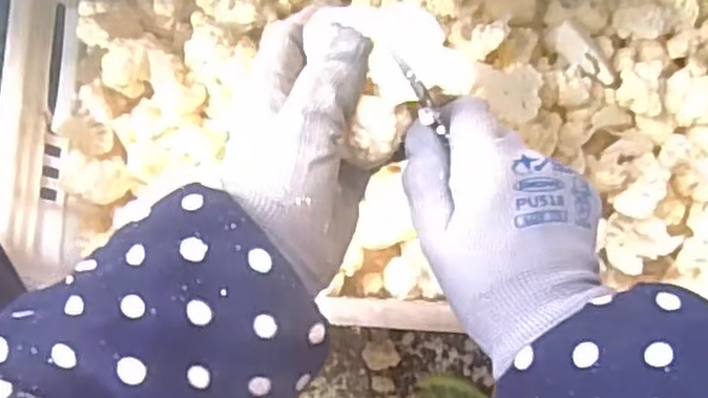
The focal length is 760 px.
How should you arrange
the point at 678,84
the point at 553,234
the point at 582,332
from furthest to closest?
the point at 678,84, the point at 553,234, the point at 582,332

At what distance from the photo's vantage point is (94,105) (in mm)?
549

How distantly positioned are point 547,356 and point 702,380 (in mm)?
54

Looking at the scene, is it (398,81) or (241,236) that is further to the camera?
(398,81)

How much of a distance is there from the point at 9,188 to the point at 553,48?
1.213 ft

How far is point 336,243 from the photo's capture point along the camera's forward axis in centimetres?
34.7

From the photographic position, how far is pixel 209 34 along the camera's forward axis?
0.502 metres

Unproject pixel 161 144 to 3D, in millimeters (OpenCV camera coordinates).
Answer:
(-129, -38, 520)

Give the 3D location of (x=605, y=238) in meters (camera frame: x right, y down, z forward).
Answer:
(0.170, 0.026, 0.503)

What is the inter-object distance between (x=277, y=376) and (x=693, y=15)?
1.205ft

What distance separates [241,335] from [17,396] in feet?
0.252

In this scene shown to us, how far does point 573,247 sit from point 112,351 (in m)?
0.186

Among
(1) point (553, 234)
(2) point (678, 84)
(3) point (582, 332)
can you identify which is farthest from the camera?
(2) point (678, 84)

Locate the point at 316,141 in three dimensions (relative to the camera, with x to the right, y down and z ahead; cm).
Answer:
(-1.5, -2.4, 31.3)

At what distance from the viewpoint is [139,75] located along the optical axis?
0.535 meters

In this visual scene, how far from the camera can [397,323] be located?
456mm

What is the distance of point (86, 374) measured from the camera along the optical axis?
27.6 centimetres

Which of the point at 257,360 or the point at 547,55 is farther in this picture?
the point at 547,55

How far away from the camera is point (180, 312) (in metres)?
0.282

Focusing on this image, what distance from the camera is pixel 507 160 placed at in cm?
30.8

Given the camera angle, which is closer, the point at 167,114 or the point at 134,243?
the point at 134,243

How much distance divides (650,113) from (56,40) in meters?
0.425

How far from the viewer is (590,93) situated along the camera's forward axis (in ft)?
1.554
